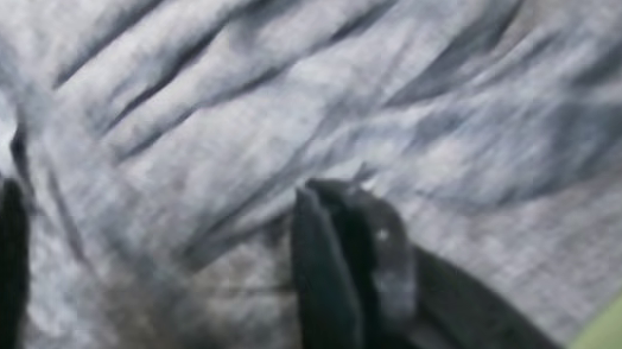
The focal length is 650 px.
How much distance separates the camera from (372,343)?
0.079m

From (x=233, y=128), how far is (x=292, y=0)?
0.042m

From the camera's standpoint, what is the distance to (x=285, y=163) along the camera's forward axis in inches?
6.08

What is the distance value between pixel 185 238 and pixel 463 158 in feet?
0.235

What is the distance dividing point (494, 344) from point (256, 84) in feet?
0.343

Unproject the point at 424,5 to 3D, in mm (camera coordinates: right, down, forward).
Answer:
(27, -42, 184)

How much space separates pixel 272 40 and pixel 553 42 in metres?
0.074

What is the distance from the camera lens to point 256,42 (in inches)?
6.57

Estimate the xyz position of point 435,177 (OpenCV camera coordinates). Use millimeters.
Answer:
(28, 1, 167)

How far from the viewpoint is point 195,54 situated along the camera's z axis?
0.163 meters

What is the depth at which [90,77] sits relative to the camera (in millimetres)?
149

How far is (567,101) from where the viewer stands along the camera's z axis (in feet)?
0.601

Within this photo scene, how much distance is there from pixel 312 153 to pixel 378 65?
0.029m

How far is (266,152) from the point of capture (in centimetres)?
15.3

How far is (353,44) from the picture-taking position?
0.174 meters

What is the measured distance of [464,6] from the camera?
18.5 centimetres

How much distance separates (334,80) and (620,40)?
0.265 ft

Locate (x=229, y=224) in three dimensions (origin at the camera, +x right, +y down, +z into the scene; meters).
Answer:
(-0.019, 0.011, 0.146)
